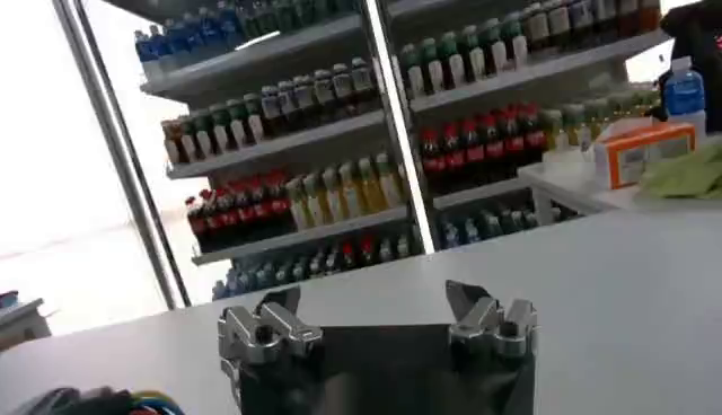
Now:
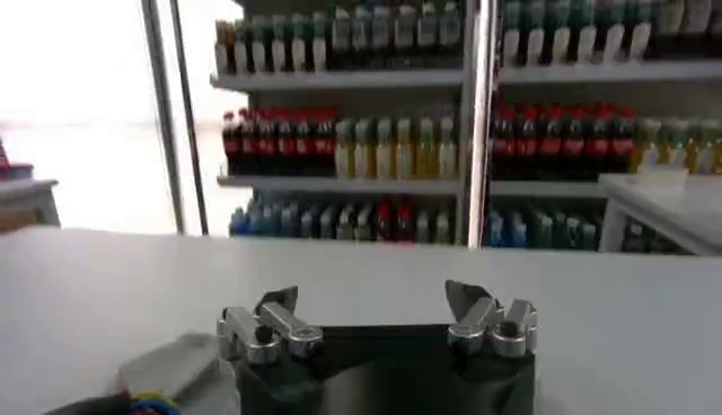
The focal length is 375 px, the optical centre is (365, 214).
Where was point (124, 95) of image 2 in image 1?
[98, 202]
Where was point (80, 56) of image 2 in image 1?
[51, 178]
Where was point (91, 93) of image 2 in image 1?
[67, 208]
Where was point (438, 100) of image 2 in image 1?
[367, 141]
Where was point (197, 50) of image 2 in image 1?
[156, 146]
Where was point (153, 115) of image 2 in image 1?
[127, 215]
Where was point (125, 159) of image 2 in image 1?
[110, 261]
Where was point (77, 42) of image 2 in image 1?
[46, 166]
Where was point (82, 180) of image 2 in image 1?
[74, 291]
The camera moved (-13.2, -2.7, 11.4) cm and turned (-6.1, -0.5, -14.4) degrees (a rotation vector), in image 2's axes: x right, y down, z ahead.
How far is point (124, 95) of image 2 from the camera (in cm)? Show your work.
Same point in image 1: (98, 202)
Lens distortion: small
Corrected for the turn = (98, 202) rotated by (6.1, 0.5, 14.4) degrees = (114, 96)
Disparity in x = 114 − 124 = -10 px
Pixels from centre = 114 − 365 = -251 px
Depth = (focal length × move right − pixels from centre × move ahead) ÷ disparity = (375 × (-13.2) − (-251) × 11.4) ÷ (-10) = (-4950 − (-2861.4)) ÷ (-10) = -2088.6 ÷ (-10) = 208.9 cm
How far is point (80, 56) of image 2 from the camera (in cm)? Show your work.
Same point in image 1: (51, 178)
Lens distortion: small
Corrected for the turn = (51, 178) rotated by (6.1, 0.5, 14.4) degrees = (72, 59)
Disparity in x = 72 − 80 = -8 px, too small to triangulate
Depth by eye ≈ 204.1 cm
